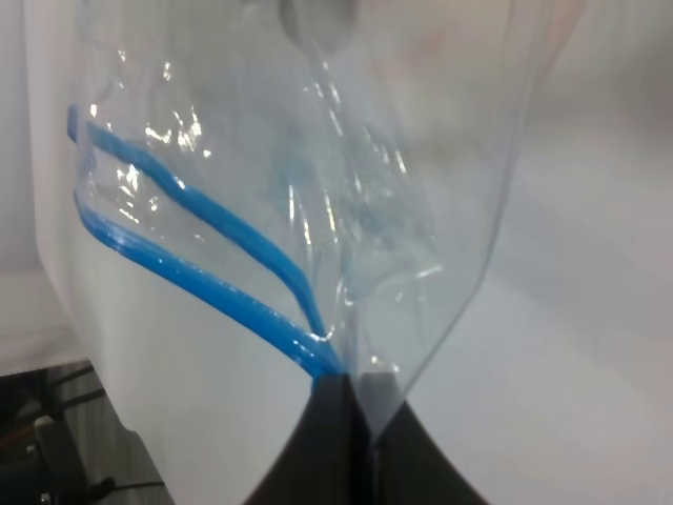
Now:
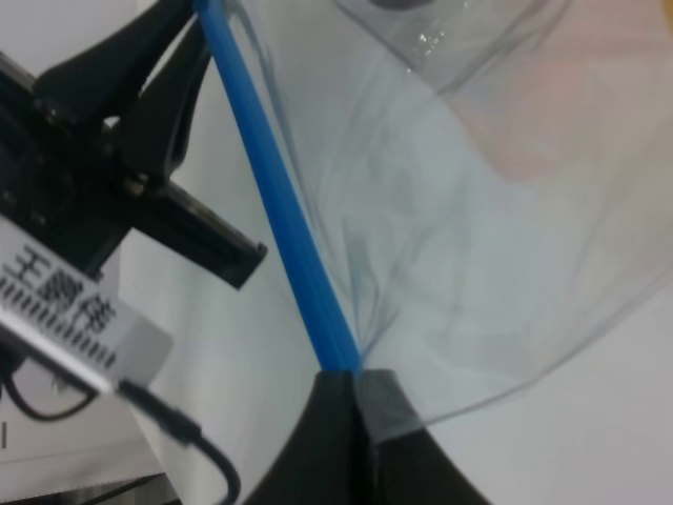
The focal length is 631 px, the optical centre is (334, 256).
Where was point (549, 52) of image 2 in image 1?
out of view
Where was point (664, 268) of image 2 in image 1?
[545, 79]
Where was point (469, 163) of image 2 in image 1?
out of view
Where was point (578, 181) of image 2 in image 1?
out of view
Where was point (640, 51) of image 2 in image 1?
out of view
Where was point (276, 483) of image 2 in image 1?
on the gripper
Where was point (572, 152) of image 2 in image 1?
out of view
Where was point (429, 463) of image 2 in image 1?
on the gripper
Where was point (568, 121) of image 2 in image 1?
out of view
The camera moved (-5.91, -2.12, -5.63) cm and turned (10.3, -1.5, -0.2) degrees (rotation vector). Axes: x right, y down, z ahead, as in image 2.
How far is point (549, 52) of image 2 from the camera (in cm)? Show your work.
Same point in image 1: out of view, so can't triangulate
Estimated depth ~ 26.9 cm
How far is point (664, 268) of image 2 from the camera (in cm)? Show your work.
Same point in image 1: (545, 79)
Lens distortion: small
Without the rotation = (545, 79) rotated by (-10.3, 1.5, 0.2) degrees = (557, 196)
Parallax in x = 557 - 664 = -107 px
Pixels from centre = 557 - 334 = 223 px
Depth = (focal length * move right - pixels from centre * move ahead) / parallax = (631 * (-5.91) - 223 * (-5.63)) / (-107) = (-3729.21 - (-1255.49)) / (-107) = -2473.72 / (-107) = 23.1 cm
